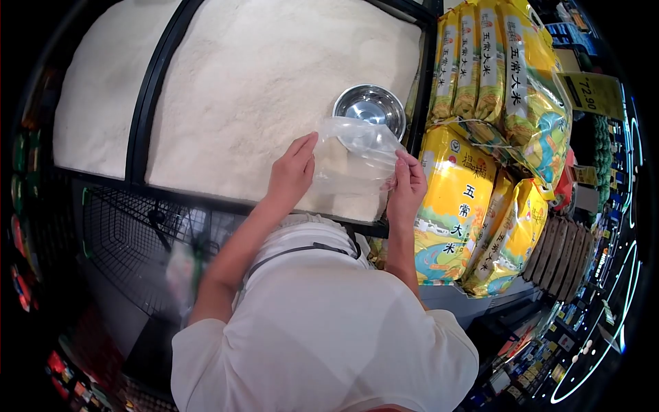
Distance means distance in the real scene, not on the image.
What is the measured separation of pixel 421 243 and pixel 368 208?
20.8 cm

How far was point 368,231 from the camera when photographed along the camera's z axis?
1.916 feet

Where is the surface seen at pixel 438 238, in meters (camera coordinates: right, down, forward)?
(0.310, 0.069, 0.532)

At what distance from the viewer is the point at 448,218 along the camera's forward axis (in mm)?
520

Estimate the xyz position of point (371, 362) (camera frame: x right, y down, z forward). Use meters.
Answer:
(0.042, 0.142, 0.163)

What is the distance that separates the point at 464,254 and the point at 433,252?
0.498ft

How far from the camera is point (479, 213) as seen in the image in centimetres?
54.4

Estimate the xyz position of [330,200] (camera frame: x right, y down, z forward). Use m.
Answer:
(0.009, -0.038, 0.610)

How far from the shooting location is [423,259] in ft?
1.777

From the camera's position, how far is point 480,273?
0.581m

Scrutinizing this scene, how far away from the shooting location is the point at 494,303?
2.366m

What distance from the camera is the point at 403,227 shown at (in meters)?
0.360

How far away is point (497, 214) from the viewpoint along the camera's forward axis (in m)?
0.562

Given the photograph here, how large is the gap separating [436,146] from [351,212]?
0.321 meters

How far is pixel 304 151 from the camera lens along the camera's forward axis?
0.352m
